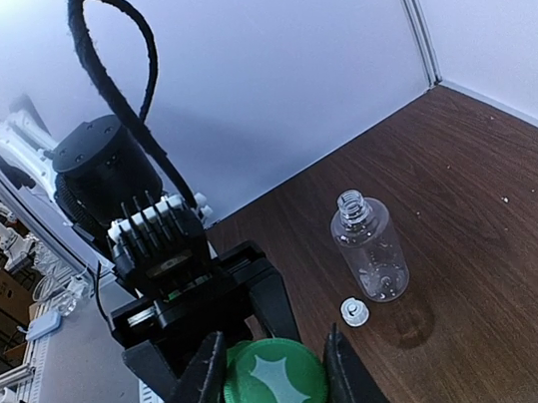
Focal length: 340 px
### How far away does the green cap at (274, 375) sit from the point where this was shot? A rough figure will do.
Around 3 inches

